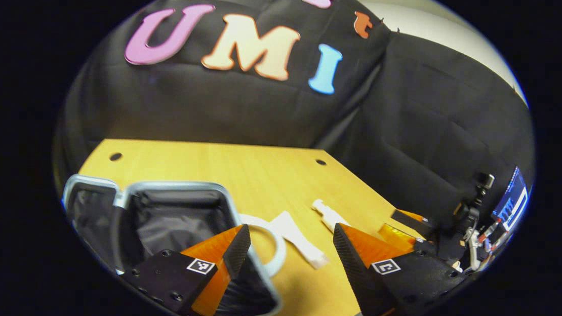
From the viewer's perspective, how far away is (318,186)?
54.8cm

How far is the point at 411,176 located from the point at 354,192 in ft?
1.595

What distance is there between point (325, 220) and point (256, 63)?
2.068 feet

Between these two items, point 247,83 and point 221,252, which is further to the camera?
point 247,83

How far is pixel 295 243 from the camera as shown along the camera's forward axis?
0.274 meters

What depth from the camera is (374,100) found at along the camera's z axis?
31.03 inches

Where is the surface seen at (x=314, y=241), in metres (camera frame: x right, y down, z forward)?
(0.070, 0.210, 0.308)

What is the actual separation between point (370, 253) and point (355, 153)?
0.918 m

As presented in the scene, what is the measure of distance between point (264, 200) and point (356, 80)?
83.9cm

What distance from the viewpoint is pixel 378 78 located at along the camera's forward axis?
2.465 feet

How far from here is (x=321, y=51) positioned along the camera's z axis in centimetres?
56.7

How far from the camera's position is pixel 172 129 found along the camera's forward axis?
51.7 cm

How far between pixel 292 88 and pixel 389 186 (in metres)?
0.830

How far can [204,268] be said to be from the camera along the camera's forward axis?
0.058 metres

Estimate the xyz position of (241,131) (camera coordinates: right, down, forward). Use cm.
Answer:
(-16.7, -12.7, 66.3)

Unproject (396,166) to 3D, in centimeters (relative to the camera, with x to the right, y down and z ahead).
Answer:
(68.2, 5.5, 78.8)

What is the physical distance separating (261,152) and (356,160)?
58.0cm

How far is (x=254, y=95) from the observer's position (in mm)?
590

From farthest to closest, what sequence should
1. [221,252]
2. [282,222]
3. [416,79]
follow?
[416,79] → [282,222] → [221,252]

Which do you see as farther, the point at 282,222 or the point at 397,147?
the point at 397,147

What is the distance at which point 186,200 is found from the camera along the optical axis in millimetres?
272

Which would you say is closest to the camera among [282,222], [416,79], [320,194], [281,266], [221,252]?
[221,252]

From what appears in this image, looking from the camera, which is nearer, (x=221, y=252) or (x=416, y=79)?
(x=221, y=252)
